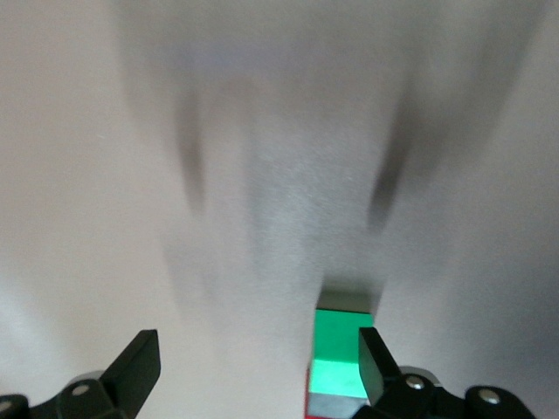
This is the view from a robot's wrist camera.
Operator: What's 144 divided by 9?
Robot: 144 divided by 9 is 16.
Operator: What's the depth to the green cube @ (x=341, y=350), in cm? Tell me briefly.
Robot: Somewhere near 18.6 cm.
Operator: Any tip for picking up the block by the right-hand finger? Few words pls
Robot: Center it between the fingers first.
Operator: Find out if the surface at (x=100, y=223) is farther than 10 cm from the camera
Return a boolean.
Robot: true
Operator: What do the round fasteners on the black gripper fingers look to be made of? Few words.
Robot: Shiny metal, probably steel.
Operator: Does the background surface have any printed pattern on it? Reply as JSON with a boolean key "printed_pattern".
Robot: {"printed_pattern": false}
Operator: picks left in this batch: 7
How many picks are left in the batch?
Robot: There are 7 picks left in the batch.
